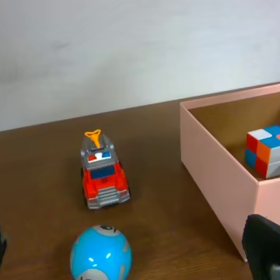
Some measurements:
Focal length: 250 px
In this image, how far are the gripper's fingertips from the cube @ x=275, y=152?
A) 30.6 centimeters
B) 59.5 centimeters
A
Are my finger tips less than 6.1 centimeters off from the ball @ x=100, y=253?
A) Yes
B) No
B
Forward gap along the gripper's axis between gripper tips and the truck @ x=102, y=175?
A) 13.8 centimeters
B) 32.1 centimeters
C) 21.0 centimeters
D) 48.9 centimeters
C
